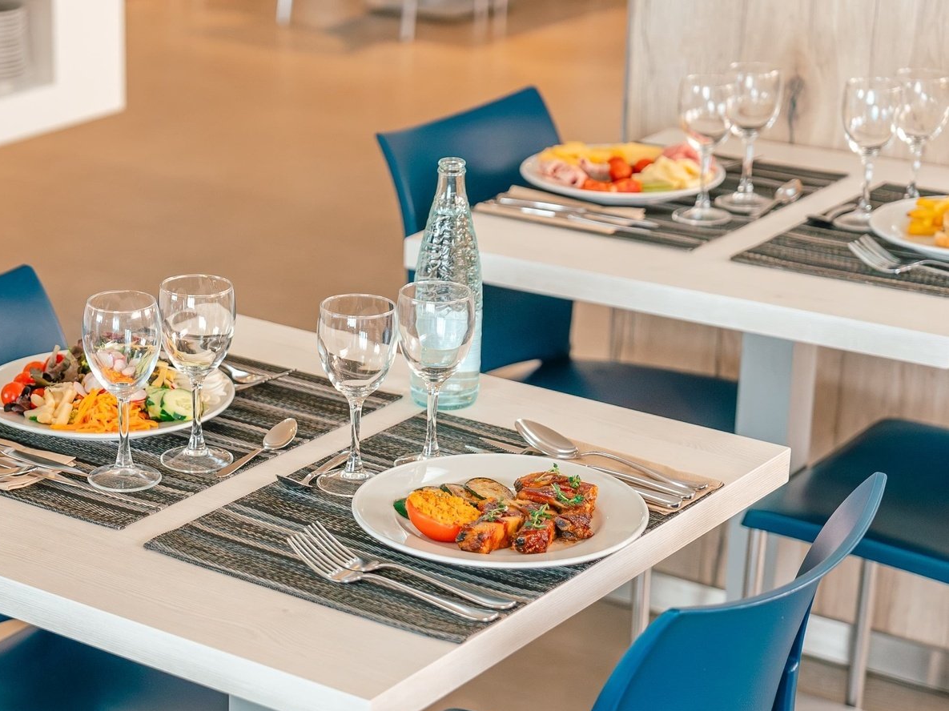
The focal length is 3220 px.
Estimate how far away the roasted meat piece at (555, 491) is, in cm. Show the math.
Edges: (516, 479), (595, 502)
True span: about 7.9 cm
Apparent span = sqrt((595 - 516)^2 + (502 - 479)^2) = 82 px
Distance = focal length * true span / apparent span = 3220 * 7.9 / 82 = 310.2 cm
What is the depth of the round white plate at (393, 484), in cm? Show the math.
Edges: (351, 510), (649, 510)
True span: about 28.4 cm
Apparent span = 649 - 351 = 298 px
Distance = focal length * true span / apparent span = 3220 * 28.4 / 298 = 306.9 cm
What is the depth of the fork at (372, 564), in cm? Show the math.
Edges: (303, 529), (510, 608)
True span: about 20.6 cm
Apparent span = sqrt((510 - 303)^2 + (608 - 529)^2) = 222 px
Distance = focal length * true span / apparent span = 3220 * 20.6 / 222 = 298.8 cm
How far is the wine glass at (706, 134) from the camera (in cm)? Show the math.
Edges: (704, 74), (701, 225)
True span: about 18.8 cm
Apparent span = sqrt((704 - 701)^2 + (225 - 74)^2) = 151 px
Distance = focal length * true span / apparent span = 3220 * 18.8 / 151 = 400.9 cm
